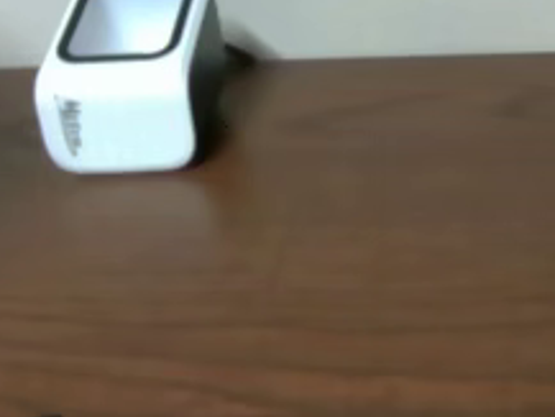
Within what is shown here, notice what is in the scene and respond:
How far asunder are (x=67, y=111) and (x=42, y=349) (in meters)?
0.15

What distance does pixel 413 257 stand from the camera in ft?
1.33

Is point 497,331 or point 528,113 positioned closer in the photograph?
point 497,331

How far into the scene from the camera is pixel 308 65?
621mm

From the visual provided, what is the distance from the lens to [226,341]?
38.0cm

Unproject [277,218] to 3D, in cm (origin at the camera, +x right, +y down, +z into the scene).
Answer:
(0.2, 0.5, 45.7)

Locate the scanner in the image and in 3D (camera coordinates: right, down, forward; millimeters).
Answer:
[134, 70], at (-75, -76, 485)

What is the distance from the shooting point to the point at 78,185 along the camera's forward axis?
521mm

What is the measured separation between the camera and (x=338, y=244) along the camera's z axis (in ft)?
1.40

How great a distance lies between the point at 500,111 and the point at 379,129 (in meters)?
0.08

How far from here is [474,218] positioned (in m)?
0.42

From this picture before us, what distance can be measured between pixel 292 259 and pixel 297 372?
0.261 feet

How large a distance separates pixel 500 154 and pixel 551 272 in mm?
114

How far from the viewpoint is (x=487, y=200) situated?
43.6 cm

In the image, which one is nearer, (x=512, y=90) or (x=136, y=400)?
(x=136, y=400)

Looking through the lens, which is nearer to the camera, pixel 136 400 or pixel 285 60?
pixel 136 400

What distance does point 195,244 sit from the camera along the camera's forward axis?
44.9 cm

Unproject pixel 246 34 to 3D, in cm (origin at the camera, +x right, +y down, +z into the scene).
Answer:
(-1.9, -12.7, 62.3)
